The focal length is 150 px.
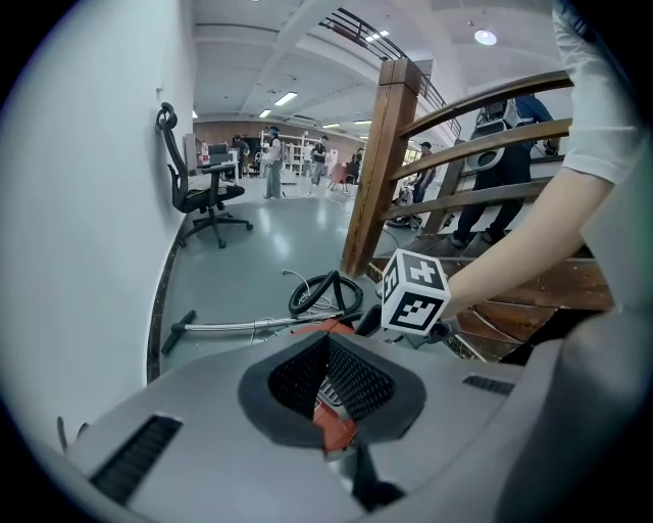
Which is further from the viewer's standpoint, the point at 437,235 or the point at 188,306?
the point at 437,235

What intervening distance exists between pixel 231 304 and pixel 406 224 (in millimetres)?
2290

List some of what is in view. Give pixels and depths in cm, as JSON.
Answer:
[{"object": "marker cube", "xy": [415, 293], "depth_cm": 15.0}]

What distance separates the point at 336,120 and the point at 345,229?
539.8cm

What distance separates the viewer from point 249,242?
4.261 feet

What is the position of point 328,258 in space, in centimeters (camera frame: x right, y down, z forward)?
(1.1, 0.1, 125.9)

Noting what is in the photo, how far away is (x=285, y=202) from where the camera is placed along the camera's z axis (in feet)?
8.03

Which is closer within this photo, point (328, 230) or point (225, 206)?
point (328, 230)

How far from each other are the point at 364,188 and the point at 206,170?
3.449ft

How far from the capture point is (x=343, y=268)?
3.710ft

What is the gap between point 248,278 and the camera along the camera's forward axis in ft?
3.11

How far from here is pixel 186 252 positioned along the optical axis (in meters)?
1.04

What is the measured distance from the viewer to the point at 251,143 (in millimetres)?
4604

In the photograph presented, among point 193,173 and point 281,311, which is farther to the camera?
point 193,173

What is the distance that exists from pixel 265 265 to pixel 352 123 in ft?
19.30

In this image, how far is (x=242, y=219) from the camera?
66.59 inches

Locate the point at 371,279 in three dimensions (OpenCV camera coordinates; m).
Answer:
(0.335, 0.153, 1.108)

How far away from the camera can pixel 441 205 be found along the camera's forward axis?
0.55 meters
